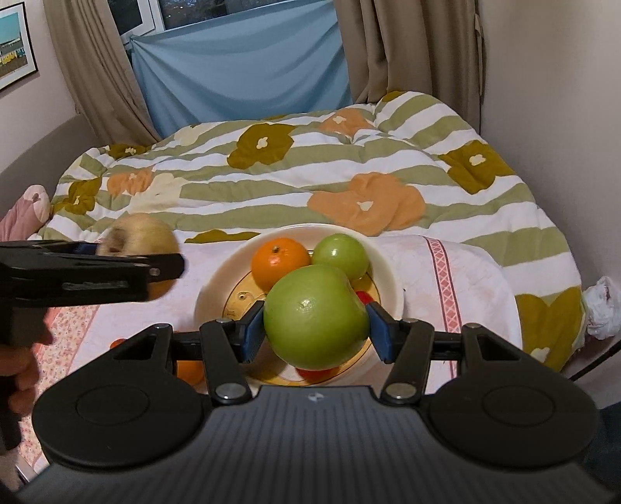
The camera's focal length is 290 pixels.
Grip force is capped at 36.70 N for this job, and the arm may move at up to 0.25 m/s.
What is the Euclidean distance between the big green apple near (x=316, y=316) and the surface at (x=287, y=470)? 7.6 cm.
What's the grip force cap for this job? 36.70 N
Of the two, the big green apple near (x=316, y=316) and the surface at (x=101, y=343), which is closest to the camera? The big green apple near (x=316, y=316).
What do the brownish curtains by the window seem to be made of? Fabric
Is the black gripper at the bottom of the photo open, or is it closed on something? Closed on a green fruit
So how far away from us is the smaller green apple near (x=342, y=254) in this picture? 26.7 cm.
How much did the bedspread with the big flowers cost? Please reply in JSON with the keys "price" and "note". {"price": null, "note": "The photo can't show what the bedspread cost."}
